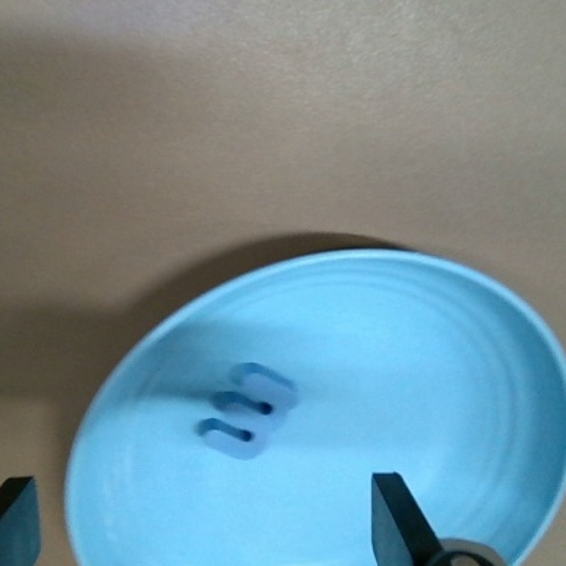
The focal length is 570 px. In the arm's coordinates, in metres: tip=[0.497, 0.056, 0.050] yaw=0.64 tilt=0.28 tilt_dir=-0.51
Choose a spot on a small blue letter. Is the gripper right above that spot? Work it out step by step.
Small blue letter: pixel (247, 410)
Going straight down, the gripper lands at: (196, 386)
Gap right in the image ~ 0.019 m
Gap up in the image ~ -0.010 m
Image right, in the arm's axes = (cos(yaw), sin(yaw)) = (cos(0.64), sin(0.64)) = (0.802, 0.597)
Image up, in the arm's axes = (-sin(yaw), cos(yaw)) = (-0.597, 0.802)
Move = gap right * image right + gap up * image up = 0.019 * (0.802, 0.597) + (-0.010) * (-0.597, 0.802) = (0.021, 0.003) m
Target = tip + move = (0.497, 0.056) + (0.021, 0.003) = (0.518, 0.059) m
Length of the move = sqrt(0.021**2 + 0.003**2) = 0.021 m
Lined up (within 0.02 m)? 0.021 >= 0.02, so no
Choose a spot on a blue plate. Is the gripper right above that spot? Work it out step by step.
Blue plate: pixel (414, 407)
Going straight down, the gripper lands at: (196, 386)
Gap right in the image ~ 0.089 m
Gap up in the image ~ -0.020 m
Image right, in the arm's axes = (cos(yaw), sin(yaw)) = (cos(0.64), sin(0.64)) = (0.802, 0.597)
Image up, in the arm's axes = (-sin(yaw), cos(yaw)) = (-0.597, 0.802)
Move = gap right * image right + gap up * image up = 0.089 * (0.802, 0.597) + (-0.020) * (-0.597, 0.802) = (0.083, 0.037) m
Target = tip + move = (0.497, 0.056) + (0.083, 0.037) = (0.580, 0.093) m
Length of the move = sqrt(0.083**2 + 0.037**2) = 0.091 m
Lined up (within 0.02 m)? 0.091 >= 0.02, so no
